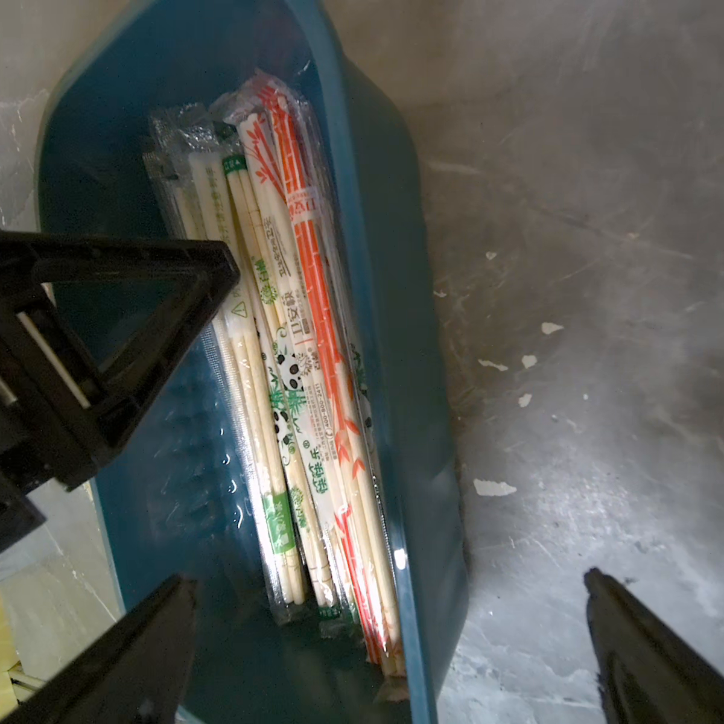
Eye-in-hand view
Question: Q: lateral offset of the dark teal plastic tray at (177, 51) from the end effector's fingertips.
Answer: Left by 6.9 cm

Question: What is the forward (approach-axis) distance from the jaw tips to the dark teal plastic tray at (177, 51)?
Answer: 10.6 cm

